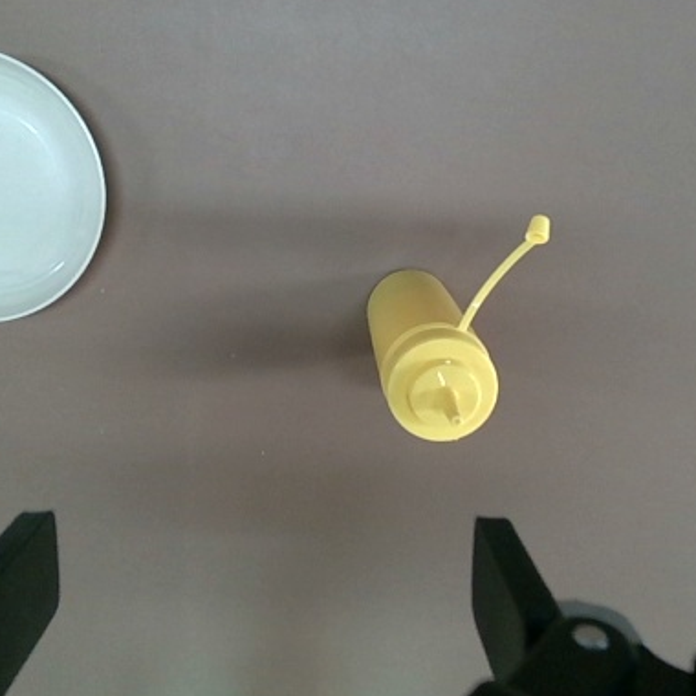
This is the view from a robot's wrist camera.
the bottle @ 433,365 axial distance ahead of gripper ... 21.6 cm
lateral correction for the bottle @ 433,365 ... 7.5 cm right
